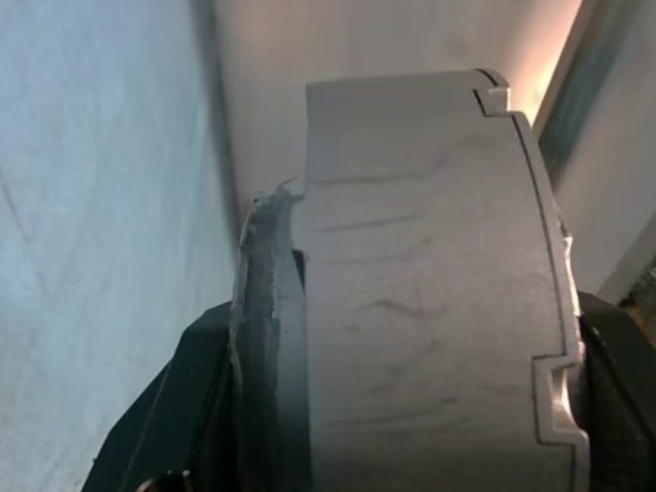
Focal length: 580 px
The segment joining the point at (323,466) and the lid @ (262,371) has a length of 1.4 cm.
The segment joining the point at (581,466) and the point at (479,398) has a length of 1.3 cm.
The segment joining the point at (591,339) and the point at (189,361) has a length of 5.3 cm.
